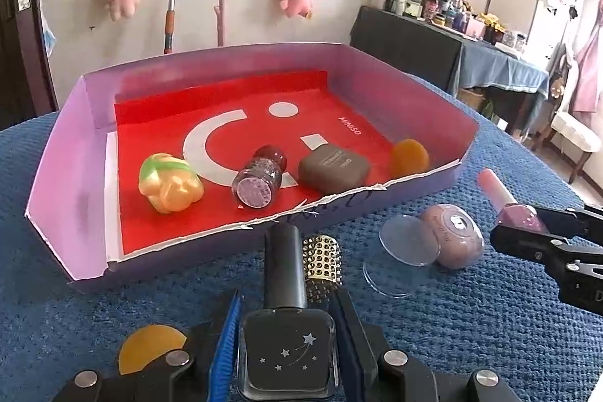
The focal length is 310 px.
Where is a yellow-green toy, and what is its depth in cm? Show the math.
Location: (169, 185)
Opposite edges: (147, 202), (189, 164)
Apparent size = √((189 − 147)² + (202 − 164)²) = 57 px
Actual size ≈ 3.7 cm
Distance from the camera = focal length × actual size / apparent size = 310 × 3.7 / 57 = 20.1 cm
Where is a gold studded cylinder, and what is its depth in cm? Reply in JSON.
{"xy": [322, 258], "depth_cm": 16.4}
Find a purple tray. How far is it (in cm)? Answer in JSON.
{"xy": [66, 180], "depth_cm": 17.1}
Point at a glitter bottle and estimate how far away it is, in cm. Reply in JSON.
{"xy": [259, 180], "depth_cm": 20.1}
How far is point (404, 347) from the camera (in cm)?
15.1
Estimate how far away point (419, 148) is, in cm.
23.3
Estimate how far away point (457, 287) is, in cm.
18.1
